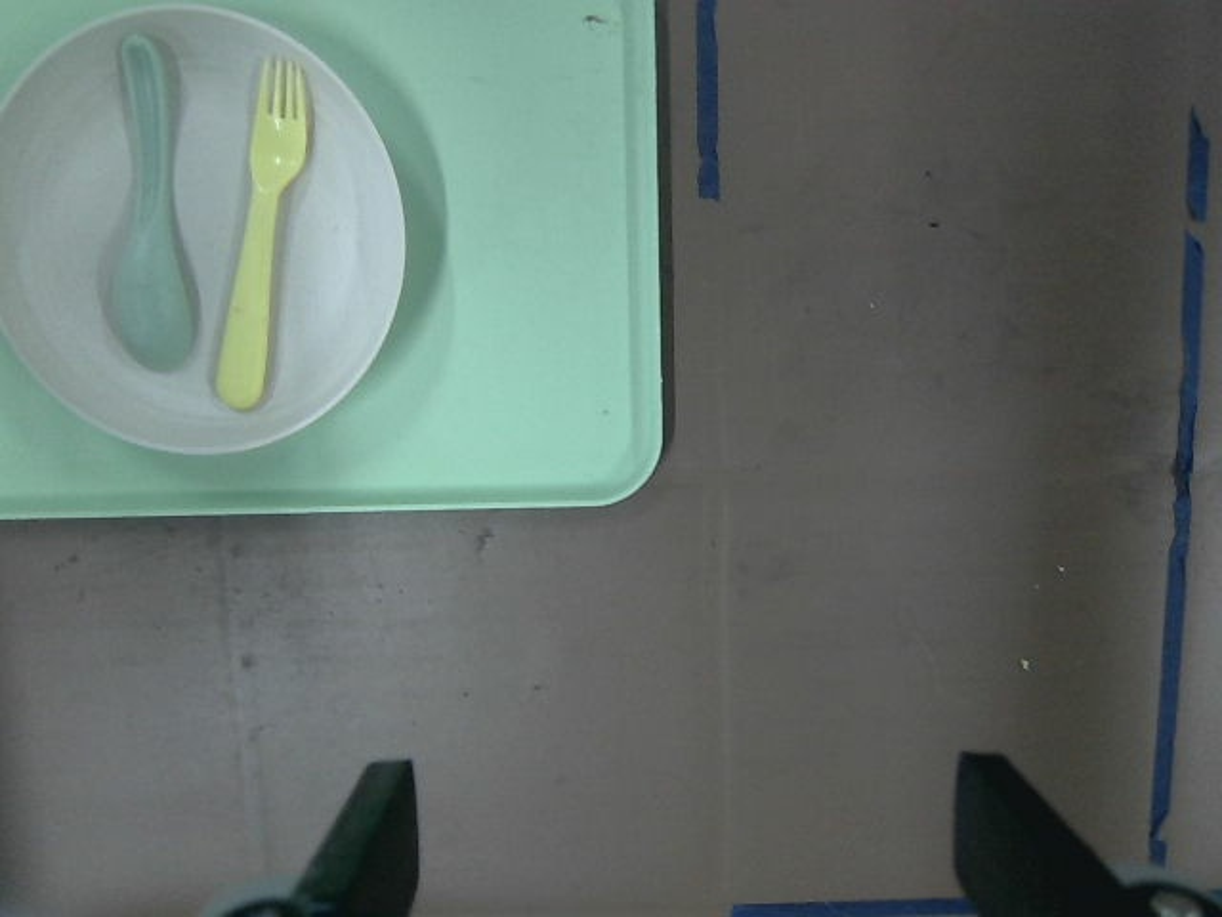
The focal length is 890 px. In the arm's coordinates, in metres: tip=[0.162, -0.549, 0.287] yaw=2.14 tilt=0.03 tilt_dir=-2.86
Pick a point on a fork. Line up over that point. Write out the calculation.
Fork: pixel (281, 109)
Where the gripper would land: (638, 534)
Gap right in the picture ~ -0.161 m
Gap up in the picture ~ 0.207 m
Picture right, in the arm's axes = (cos(yaw), sin(yaw)) = (cos(2.14), sin(2.14)) = (-0.539, 0.842)
Picture up, in the arm's axes = (-sin(yaw), cos(yaw)) = (-0.842, -0.539)
Move = gap right * picture right + gap up * picture up = -0.161 * (-0.539, 0.842) + 0.207 * (-0.842, -0.539) = (-0.088, -0.247) m
Goal = tip + move = (0.162, -0.549) + (-0.088, -0.247) = (0.074, -0.796) m
Distance to move = sqrt((-0.088)**2 + (-0.247)**2) = 0.262 m
Lined up before moving (within 0.02 m)? 0.262 >= 0.02, so no
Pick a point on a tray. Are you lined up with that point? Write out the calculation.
Tray: pixel (510, 392)
Where the gripper would land: (638, 534)
Gap right in the picture ~ -0.061 m
Gap up in the picture ~ 0.073 m
Picture right, in the arm's axes = (cos(yaw), sin(yaw)) = (cos(2.14), sin(2.14)) = (-0.539, 0.842)
Picture up, in the arm's axes = (-sin(yaw), cos(yaw)) = (-0.842, -0.539)
Move = gap right * picture right + gap up * picture up = -0.061 * (-0.539, 0.842) + 0.073 * (-0.842, -0.539) = (-0.029, -0.091) m
Goal = tip + move = (0.162, -0.549) + (-0.029, -0.091) = (0.133, -0.640) m
Distance to move = sqrt((-0.029)**2 + (-0.091)**2) = 0.096 m
Lined up (within 0.02 m)? 0.096 >= 0.02, so no
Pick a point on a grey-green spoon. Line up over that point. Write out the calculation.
Grey-green spoon: pixel (149, 291)
Where the gripper would land: (638, 534)
Gap right in the picture ~ -0.231 m
Gap up in the picture ~ 0.127 m
Picture right, in the arm's axes = (cos(yaw), sin(yaw)) = (cos(2.14), sin(2.14)) = (-0.539, 0.842)
Picture up, in the arm's axes = (-sin(yaw), cos(yaw)) = (-0.842, -0.539)
Move = gap right * picture right + gap up * picture up = -0.231 * (-0.539, 0.842) + 0.127 * (-0.842, -0.539) = (0.018, -0.263) m
Goal = tip + move = (0.162, -0.549) + (0.018, -0.263) = (0.180, -0.812) m
Distance to move = sqrt(0.018**2 + (-0.263)**2) = 0.264 m
Lined up before moving (within 0.02 m)? 0.264 >= 0.02, so no
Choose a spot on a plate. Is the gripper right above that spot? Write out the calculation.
Plate: pixel (65, 144)
Where the gripper would land: (638, 534)
Gap right in the picture ~ -0.264 m
Gap up in the picture ~ 0.195 m
Picture right, in the arm's axes = (cos(yaw), sin(yaw)) = (cos(2.14), sin(2.14)) = (-0.539, 0.842)
Picture up, in the arm's axes = (-sin(yaw), cos(yaw)) = (-0.842, -0.539)
Move = gap right * picture right + gap up * picture up = -0.264 * (-0.539, 0.842) + 0.195 * (-0.842, -0.539) = (-0.022, -0.327) m
Goal = tip + move = (0.162, -0.549) + (-0.022, -0.327) = (0.140, -0.876) m
Distance to move = sqrt((-0.022)**2 + (-0.327)**2) = 0.328 m
Lined up (within 0.02 m)? 0.328 >= 0.02, so no
